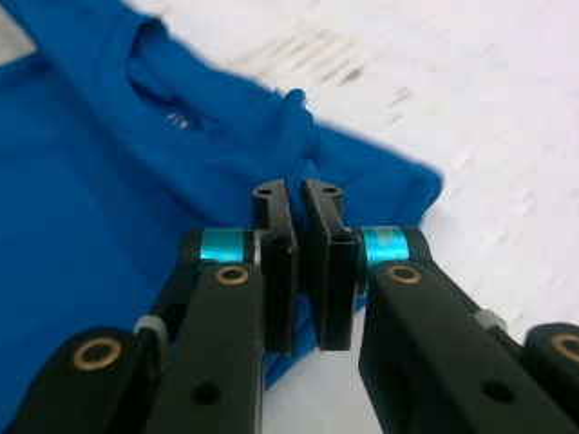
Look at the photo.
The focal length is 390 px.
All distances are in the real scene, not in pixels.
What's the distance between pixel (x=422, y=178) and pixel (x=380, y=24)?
15.5 cm.
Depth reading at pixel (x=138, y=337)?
5.9 cm.
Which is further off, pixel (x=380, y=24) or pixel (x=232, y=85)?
Pixel (x=380, y=24).
